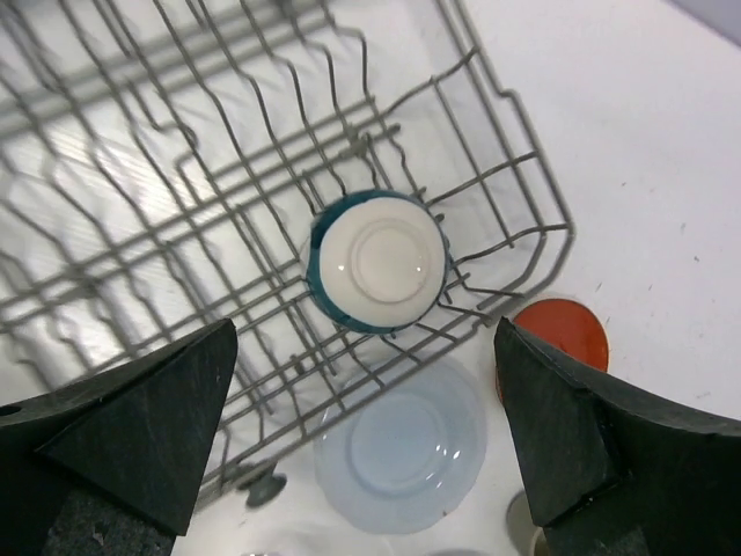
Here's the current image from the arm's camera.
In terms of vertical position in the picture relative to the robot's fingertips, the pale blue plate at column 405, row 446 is further down.
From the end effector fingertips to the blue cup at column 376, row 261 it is 6 inches.
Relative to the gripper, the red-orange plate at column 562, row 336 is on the right.
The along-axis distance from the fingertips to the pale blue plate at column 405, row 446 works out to 2 inches.
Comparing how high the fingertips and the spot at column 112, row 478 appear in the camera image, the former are higher.
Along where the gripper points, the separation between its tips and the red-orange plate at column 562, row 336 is 6 inches.
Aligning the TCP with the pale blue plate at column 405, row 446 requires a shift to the right.
